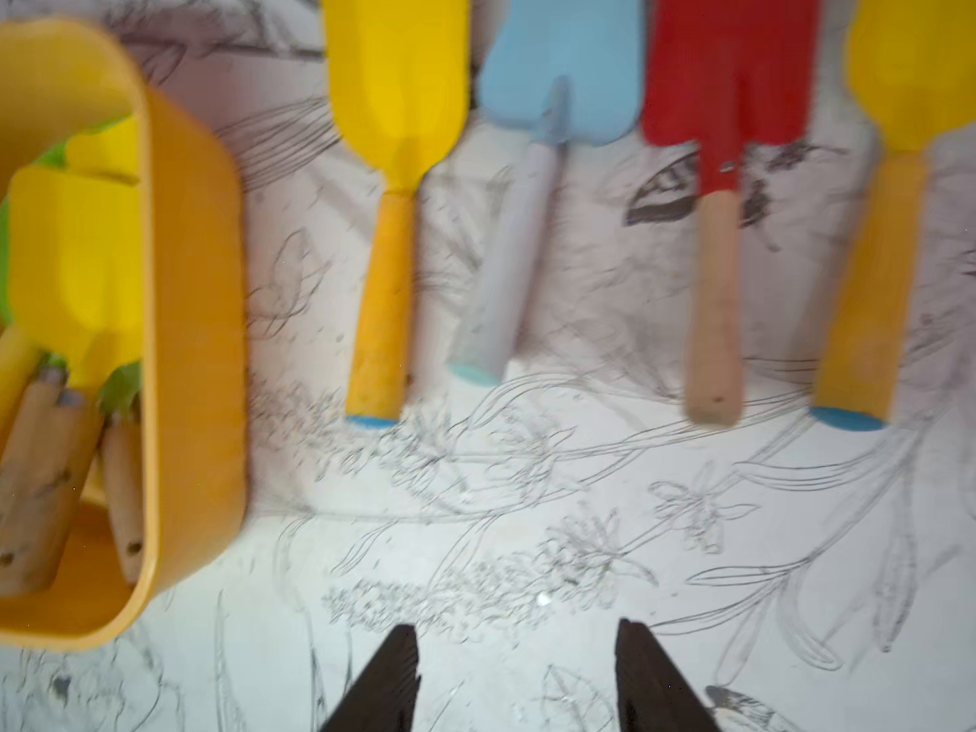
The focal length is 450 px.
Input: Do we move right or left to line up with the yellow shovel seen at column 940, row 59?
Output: Right
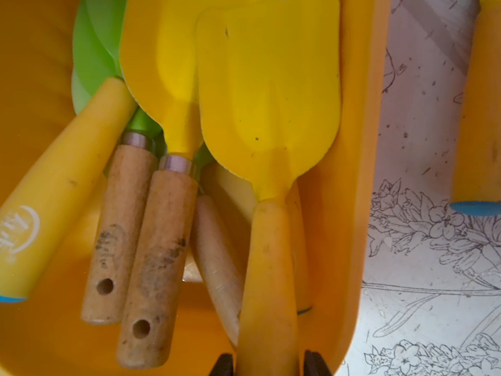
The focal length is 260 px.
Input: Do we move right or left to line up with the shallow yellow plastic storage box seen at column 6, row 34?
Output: Left
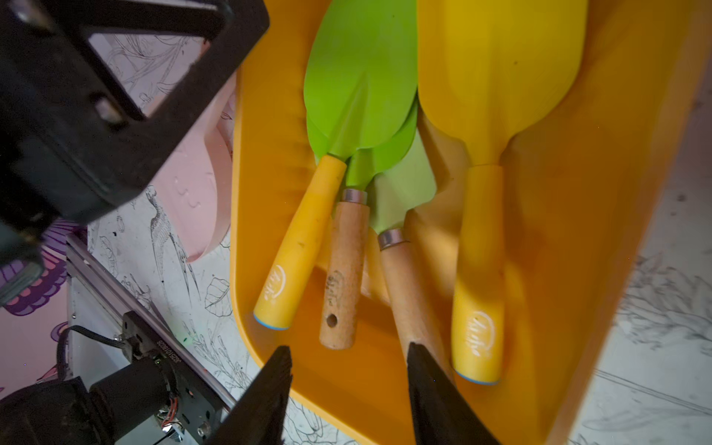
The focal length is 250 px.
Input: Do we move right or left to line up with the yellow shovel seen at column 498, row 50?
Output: Right
